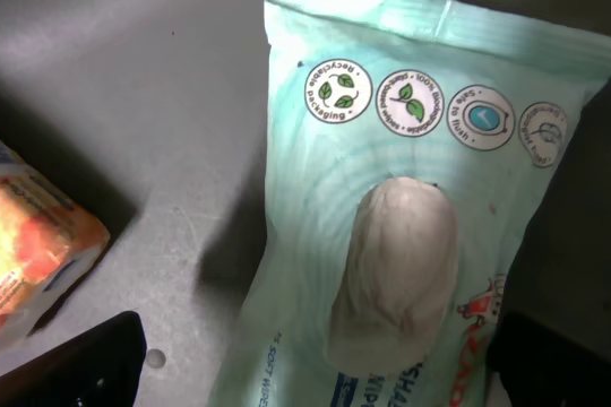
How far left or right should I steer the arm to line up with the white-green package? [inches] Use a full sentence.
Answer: The arm's lateral step to align the jaws with the white-green package is 1.1 inches right.
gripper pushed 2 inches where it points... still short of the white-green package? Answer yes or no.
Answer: No.
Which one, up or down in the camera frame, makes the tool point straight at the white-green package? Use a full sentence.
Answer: Seen from the hand camera, aiming at the white-green package calls for a shift up.
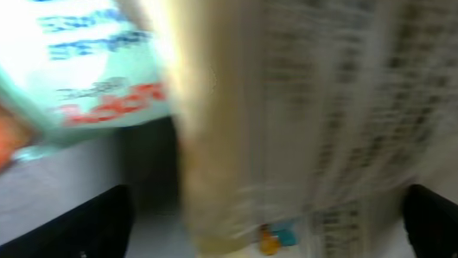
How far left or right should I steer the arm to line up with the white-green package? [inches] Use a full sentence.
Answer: The arm's lateral step to align the jaws with the white-green package is 1.7 inches left.
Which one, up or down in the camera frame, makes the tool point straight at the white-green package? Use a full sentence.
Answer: Seen from the hand camera, aiming at the white-green package calls for a shift up.
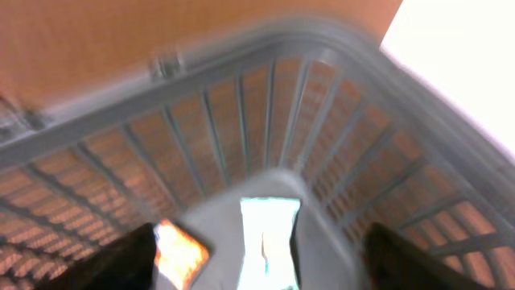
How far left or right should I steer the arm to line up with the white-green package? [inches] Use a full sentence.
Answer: The arm's lateral step to align the jaws with the white-green package is 0.6 inches right.
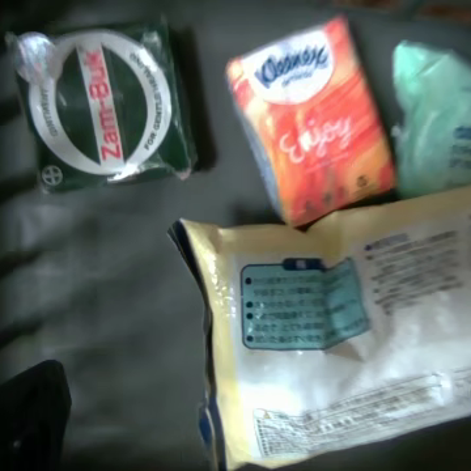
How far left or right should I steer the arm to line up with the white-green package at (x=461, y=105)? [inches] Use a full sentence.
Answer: The arm's lateral step to align the jaws with the white-green package at (x=461, y=105) is 3.2 inches right.
